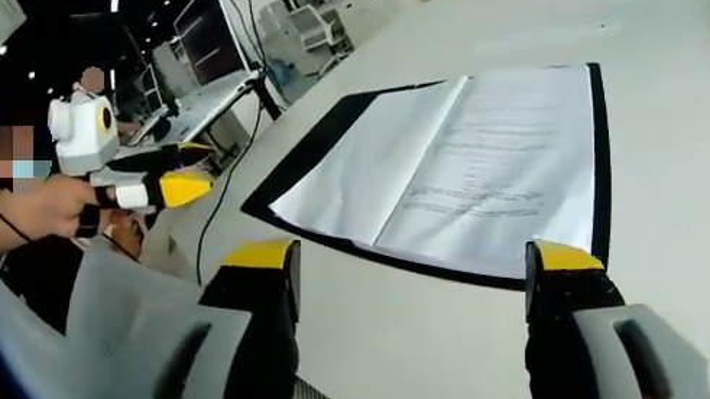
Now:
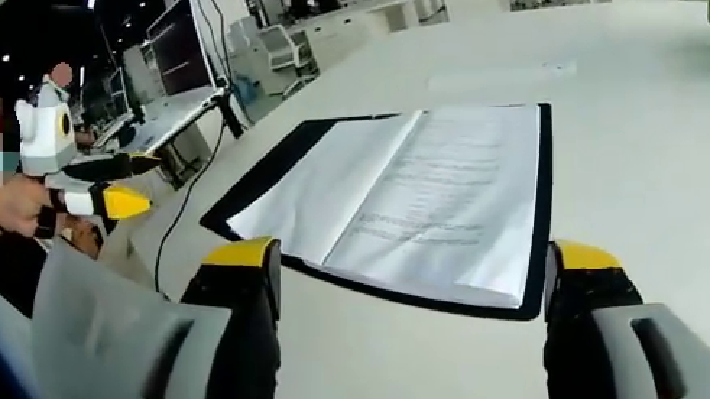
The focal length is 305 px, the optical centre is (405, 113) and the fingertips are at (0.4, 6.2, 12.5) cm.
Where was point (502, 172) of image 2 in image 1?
[557, 136]
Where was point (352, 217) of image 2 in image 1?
[402, 192]
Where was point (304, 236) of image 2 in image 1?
[352, 215]
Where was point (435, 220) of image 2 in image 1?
[492, 190]
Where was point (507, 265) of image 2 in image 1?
[572, 235]
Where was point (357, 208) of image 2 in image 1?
[408, 182]
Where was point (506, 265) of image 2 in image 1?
[571, 235]
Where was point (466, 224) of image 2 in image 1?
[525, 193]
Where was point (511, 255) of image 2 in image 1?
[574, 224]
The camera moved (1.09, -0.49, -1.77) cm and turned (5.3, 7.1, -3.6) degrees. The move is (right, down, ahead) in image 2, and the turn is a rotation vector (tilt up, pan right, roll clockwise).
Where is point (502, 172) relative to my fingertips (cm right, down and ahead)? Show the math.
In image 1: (557, 136)
Lens distortion: too large to triangulate
Estimated depth ≈ 31.2 cm
Right of the camera ≈ 10.4 cm
Down from the camera ≈ 6.4 cm
Offset = (right, down, depth) - fingertips = (10.4, 6.4, 31.2) - (0.4, 6.2, 12.5) = (10.0, 0.2, 18.7) cm
Would the fingertips close on that exact spot? no
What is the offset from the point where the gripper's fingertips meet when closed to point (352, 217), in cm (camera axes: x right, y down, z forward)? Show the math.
In image 1: (402, 192)
Lens distortion: small
Corrected for the turn = (402, 192) rotated by (-5.3, -7.1, 3.6) degrees = (357, 222)
Disparity in x = 357 - 352 = 5 px, too small to triangulate
Estimated depth ≈ 31.4 cm
Right of the camera ≈ -5.8 cm
Down from the camera ≈ 11.3 cm
Offset = (right, down, depth) - fingertips = (-5.8, 11.3, 31.4) - (0.4, 6.2, 12.5) = (-6.2, 5.1, 18.9) cm
Would the fingertips close on that exact spot? no
